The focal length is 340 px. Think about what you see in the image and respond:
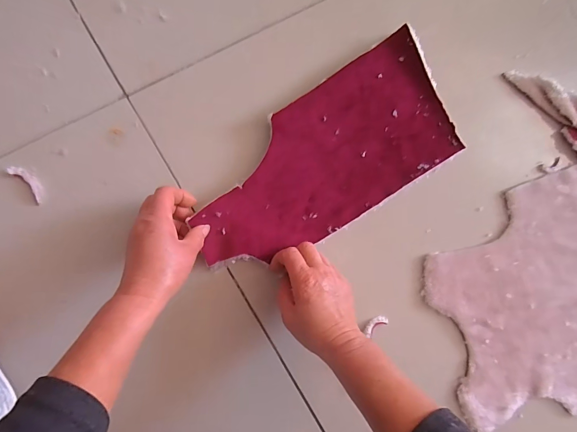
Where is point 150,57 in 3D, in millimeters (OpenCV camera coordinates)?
(-158, -182, 385)

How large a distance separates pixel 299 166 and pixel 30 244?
0.31 metres

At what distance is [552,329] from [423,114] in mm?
336

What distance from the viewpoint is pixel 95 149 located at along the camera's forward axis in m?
0.38

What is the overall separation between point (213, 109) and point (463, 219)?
348mm

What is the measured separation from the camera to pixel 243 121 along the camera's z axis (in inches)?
15.77

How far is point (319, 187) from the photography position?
40.1cm

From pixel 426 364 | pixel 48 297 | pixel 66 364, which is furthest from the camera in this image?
pixel 426 364

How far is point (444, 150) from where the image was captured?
1.387ft

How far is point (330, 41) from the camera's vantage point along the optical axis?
0.41 m

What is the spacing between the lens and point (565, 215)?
0.44 meters

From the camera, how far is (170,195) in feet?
1.13

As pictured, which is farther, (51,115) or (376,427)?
(51,115)

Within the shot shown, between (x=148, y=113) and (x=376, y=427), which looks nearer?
(x=376, y=427)

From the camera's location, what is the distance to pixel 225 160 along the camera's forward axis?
15.87 inches

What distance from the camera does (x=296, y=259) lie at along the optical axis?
363 millimetres

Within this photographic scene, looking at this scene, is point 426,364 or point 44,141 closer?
point 44,141

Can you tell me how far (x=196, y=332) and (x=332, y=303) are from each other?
0.598 feet

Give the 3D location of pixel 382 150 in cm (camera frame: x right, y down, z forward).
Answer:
(11.4, -8.0, 40.8)

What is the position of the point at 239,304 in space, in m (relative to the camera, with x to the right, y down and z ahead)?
(-0.063, 0.112, 0.427)

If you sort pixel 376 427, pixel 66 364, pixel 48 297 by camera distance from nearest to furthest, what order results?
pixel 66 364, pixel 376 427, pixel 48 297

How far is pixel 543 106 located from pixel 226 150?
415mm

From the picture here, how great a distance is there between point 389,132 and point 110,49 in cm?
33.8
